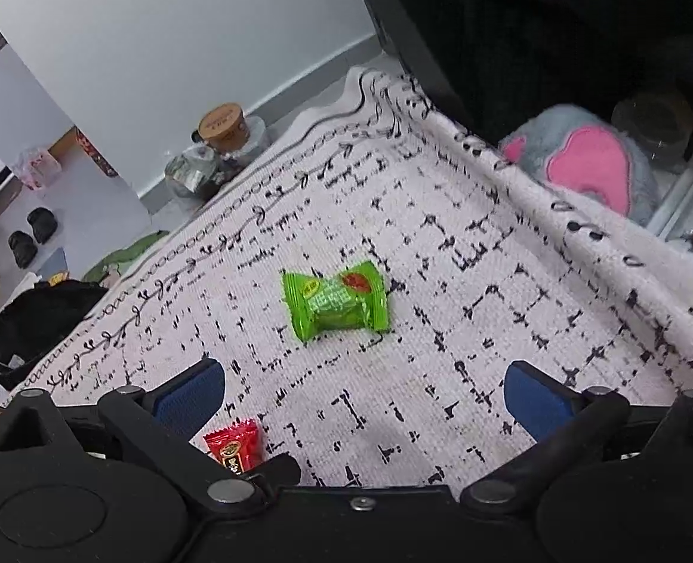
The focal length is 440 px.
(1) Quick one: point (326, 295) or point (385, 205), which is farther out from the camera?
Solution: Point (385, 205)
(2) From where this photo was taken, how far away is point (36, 300)?
Solution: About 96.7 centimeters
(3) Determine the distance from point (385, 205) to point (36, 300).
Solution: About 108.5 centimeters
(4) Point (197, 143) vs point (452, 383): is the first one farther from the camera? Answer yes or no.
Solution: Yes
(5) Distance of point (206, 177) relative to point (452, 383)?
Solution: About 104.0 centimeters
(6) Please report the distance between the lens and point (206, 177).
Solution: About 111.4 centimeters
(7) Give the depth of point (387, 46) relative to the camera.
Solution: About 127.1 centimeters
